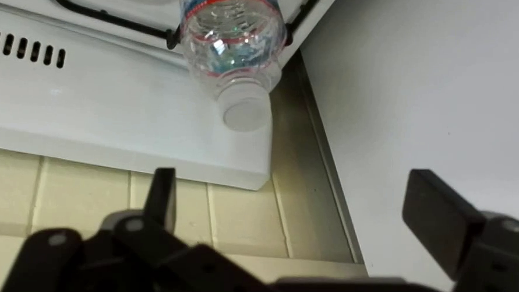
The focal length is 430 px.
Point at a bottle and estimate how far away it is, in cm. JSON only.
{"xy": [232, 27], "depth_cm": 23.5}
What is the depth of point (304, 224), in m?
0.46
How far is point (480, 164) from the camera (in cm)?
30.5
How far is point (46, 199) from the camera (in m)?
0.38
